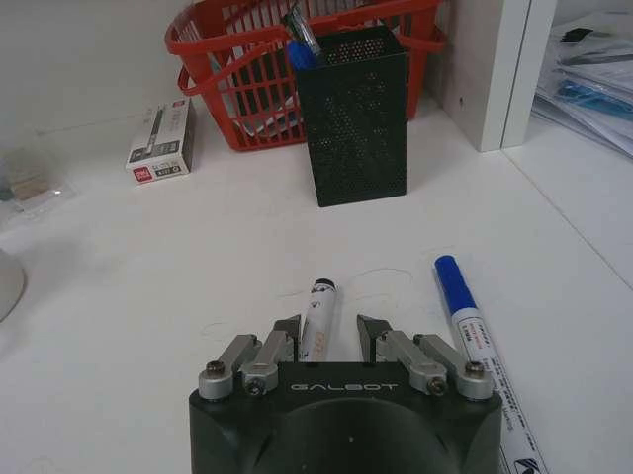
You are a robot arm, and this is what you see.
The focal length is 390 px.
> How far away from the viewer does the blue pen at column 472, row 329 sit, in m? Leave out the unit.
0.202
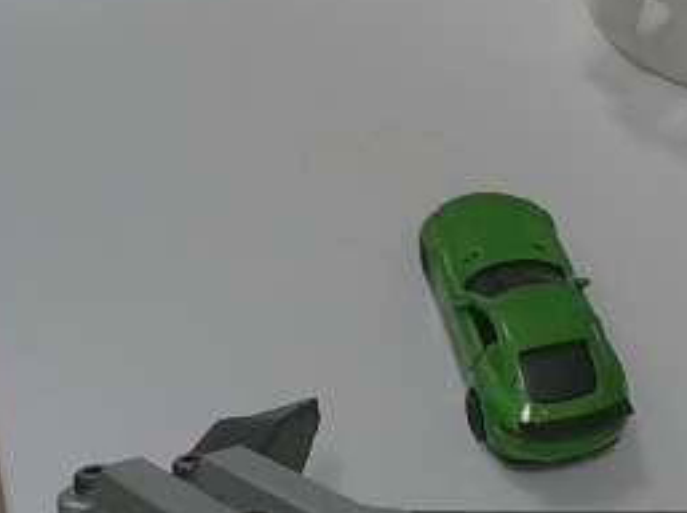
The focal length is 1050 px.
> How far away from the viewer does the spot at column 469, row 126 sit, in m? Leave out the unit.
0.330
